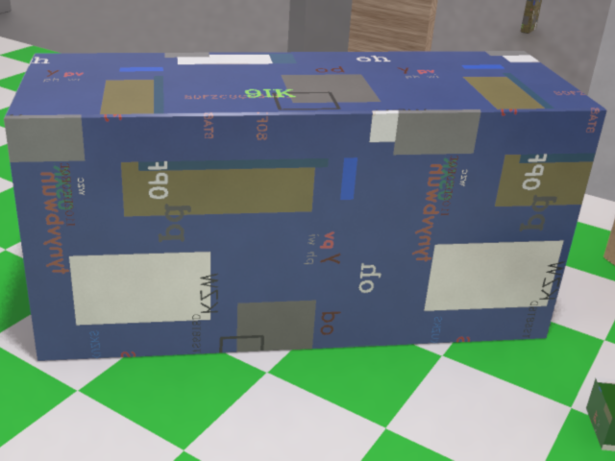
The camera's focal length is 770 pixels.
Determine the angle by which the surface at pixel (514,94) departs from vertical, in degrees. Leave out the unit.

90

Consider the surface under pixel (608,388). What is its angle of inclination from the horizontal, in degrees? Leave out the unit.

0

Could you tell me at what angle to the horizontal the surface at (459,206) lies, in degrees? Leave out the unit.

90

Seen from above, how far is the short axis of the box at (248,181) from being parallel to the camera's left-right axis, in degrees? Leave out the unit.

78

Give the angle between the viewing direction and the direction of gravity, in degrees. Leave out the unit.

61

